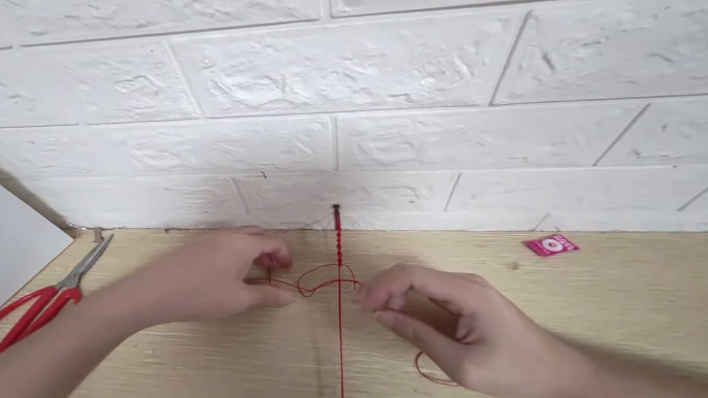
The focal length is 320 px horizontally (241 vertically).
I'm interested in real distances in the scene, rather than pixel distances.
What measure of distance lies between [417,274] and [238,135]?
18.4 centimetres

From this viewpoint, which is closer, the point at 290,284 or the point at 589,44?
the point at 589,44

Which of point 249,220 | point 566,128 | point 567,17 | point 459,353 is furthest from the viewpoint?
point 249,220

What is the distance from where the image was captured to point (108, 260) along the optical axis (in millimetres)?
328

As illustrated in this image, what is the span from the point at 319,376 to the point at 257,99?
27.6 centimetres

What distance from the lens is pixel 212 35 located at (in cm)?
16.7

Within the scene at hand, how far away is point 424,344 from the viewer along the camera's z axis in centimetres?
23.6

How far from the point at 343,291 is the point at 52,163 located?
1.035 ft

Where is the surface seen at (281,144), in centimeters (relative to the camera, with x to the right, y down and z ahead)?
(-5.8, -5.8, 25.0)

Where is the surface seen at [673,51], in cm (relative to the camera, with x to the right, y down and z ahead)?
(17.5, -11.0, 20.8)

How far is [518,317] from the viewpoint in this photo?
23.2cm

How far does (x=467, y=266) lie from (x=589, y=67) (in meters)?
0.236

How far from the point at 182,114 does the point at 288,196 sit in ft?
0.457

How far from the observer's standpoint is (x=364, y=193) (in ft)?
1.031

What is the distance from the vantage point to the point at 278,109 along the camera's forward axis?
218mm

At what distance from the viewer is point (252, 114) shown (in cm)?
22.1

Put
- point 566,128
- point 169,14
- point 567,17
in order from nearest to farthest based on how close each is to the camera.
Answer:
point 169,14, point 567,17, point 566,128

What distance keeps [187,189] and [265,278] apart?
139 mm

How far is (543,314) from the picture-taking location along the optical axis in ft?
1.035

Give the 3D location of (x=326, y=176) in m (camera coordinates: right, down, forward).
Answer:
(-0.025, -0.027, 0.288)

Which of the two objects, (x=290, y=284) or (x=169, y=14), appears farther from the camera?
(x=290, y=284)

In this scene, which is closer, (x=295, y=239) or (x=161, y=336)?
(x=161, y=336)

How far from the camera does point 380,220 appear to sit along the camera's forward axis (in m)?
0.360
